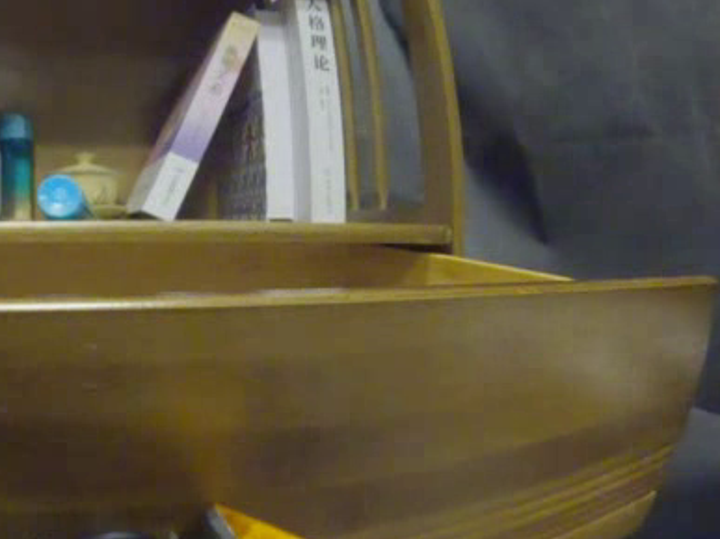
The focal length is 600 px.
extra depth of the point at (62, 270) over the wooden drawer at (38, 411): 19.6 centimetres
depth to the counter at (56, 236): 29.7 centimetres
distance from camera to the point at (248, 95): 58.7 centimetres
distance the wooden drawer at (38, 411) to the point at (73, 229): 21.7 centimetres
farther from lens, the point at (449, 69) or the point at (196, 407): the point at (449, 69)
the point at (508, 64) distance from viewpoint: 101.4 centimetres
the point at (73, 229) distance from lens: 30.2 centimetres
